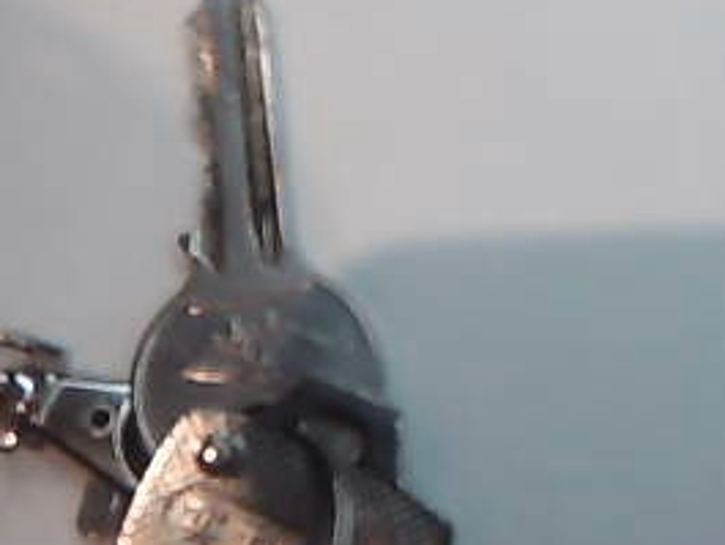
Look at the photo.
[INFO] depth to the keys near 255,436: 0.113 m
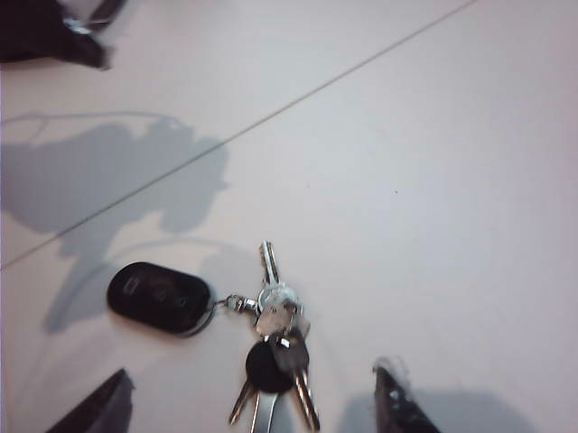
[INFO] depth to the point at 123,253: 0.283 m
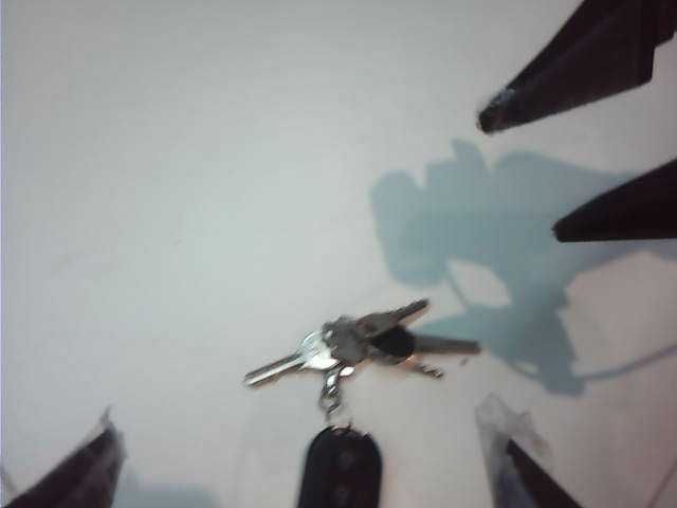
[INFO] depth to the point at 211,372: 0.240 m
